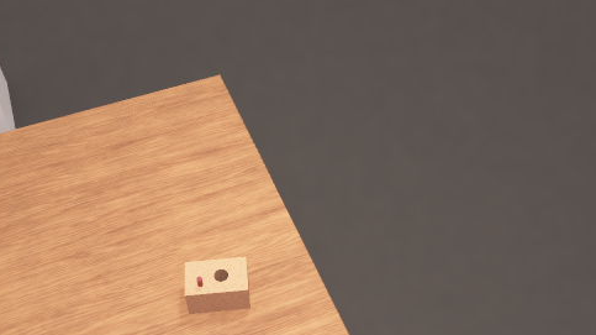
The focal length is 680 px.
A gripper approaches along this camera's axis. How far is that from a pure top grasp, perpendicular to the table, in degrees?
About 41°.
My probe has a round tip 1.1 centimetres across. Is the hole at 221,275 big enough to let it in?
Yes.
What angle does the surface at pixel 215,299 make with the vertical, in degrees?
About 1°.
